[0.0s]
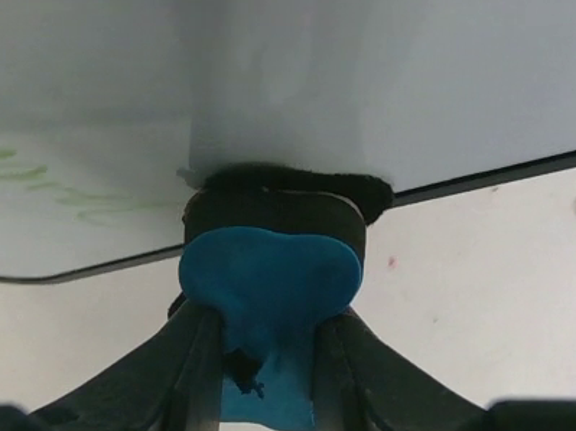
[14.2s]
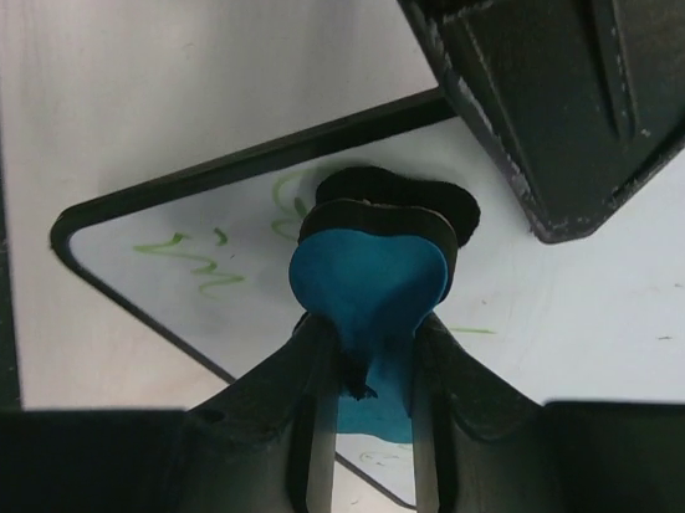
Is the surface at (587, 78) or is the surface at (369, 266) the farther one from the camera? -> The surface at (369, 266).
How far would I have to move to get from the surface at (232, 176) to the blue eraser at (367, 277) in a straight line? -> 4.7 centimetres.
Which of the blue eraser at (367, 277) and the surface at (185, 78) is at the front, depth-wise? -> The blue eraser at (367, 277).
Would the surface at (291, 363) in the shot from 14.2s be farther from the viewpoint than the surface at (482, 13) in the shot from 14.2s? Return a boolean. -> True
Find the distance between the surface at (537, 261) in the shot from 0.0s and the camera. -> 29.7 centimetres.
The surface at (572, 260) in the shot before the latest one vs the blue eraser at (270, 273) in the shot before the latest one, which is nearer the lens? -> The blue eraser at (270, 273) in the shot before the latest one.
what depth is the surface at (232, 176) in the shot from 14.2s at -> 13.8 centimetres.
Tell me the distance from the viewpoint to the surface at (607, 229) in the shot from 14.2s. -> 13.4 centimetres.
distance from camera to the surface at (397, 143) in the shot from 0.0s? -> 11.1 centimetres.
